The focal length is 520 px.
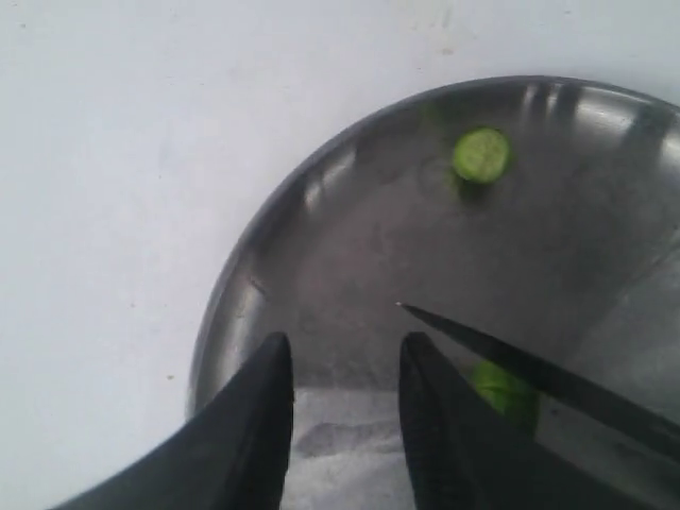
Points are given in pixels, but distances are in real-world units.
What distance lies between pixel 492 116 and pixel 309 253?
0.099 metres

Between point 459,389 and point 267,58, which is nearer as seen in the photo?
point 459,389

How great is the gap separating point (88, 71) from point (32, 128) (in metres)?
0.038

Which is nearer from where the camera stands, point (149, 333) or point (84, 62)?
point (149, 333)

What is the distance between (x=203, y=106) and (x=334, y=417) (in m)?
0.149

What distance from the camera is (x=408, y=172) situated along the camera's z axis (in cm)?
22.3

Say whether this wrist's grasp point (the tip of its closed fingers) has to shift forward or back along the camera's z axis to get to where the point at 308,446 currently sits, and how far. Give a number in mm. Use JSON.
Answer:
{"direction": "forward", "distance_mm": 74}

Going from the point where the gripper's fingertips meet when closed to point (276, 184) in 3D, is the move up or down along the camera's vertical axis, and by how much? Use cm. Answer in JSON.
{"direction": "up", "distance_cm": 5.2}

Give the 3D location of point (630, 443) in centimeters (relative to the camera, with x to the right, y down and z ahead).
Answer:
(10.5, 7.6, 19.0)

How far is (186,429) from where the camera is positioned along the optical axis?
0.079m

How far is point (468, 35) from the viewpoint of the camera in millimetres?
254

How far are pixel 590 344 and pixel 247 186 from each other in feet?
0.497

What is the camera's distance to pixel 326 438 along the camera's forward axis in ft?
0.637

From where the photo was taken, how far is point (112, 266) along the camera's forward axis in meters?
0.222

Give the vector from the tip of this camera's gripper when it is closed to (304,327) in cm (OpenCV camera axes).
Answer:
(-1.5, 0.6, 8.7)

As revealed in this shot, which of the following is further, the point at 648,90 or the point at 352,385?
the point at 648,90

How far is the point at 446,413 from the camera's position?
0.270 feet

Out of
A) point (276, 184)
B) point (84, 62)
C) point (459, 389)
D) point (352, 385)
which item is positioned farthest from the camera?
point (84, 62)

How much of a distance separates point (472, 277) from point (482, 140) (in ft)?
0.181

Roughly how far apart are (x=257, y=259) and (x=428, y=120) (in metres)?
0.094

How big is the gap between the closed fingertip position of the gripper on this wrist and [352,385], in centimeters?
8.4

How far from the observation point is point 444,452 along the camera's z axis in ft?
0.250

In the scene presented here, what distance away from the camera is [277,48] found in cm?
25.4

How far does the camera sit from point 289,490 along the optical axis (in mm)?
191

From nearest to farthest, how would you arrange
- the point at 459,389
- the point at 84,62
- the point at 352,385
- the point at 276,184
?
the point at 459,389 < the point at 352,385 < the point at 276,184 < the point at 84,62

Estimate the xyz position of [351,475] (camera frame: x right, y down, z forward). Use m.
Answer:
(0.005, 0.088, 0.191)

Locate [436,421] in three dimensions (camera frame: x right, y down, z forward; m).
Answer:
(0.015, 0.030, 0.083)
